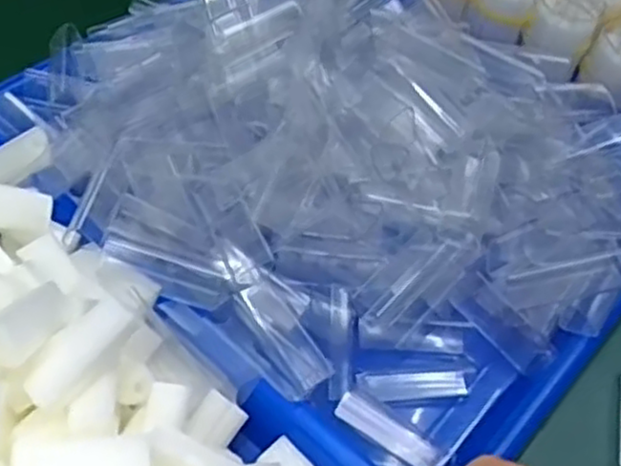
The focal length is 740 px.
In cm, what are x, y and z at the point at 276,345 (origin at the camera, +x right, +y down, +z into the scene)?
(-1.6, 5.2, 34.3)

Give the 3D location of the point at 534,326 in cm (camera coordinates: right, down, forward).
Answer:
(11.1, 4.6, 36.6)

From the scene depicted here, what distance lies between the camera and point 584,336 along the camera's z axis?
1.170 feet

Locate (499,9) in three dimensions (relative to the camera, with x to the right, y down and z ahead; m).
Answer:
(0.120, -0.142, 0.468)

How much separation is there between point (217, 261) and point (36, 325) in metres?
0.098

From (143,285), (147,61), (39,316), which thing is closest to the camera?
(39,316)

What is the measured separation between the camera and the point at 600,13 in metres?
0.452

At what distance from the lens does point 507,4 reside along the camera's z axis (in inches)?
18.32

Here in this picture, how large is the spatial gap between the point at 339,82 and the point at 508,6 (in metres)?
0.138

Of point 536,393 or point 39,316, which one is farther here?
point 536,393

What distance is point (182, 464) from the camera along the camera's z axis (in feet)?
0.890

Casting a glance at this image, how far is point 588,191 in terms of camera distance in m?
0.388

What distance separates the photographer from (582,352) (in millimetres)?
360

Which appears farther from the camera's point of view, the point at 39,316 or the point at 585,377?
the point at 585,377

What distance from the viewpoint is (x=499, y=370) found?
369 mm

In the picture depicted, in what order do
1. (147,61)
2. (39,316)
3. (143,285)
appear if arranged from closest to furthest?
(39,316)
(143,285)
(147,61)

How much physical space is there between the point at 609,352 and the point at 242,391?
0.646ft

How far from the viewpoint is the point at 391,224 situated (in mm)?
388

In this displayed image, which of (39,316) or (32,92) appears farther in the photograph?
(32,92)

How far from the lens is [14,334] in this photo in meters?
0.266

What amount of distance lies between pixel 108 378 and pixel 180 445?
38 millimetres

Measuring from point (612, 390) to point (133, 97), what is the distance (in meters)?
0.288
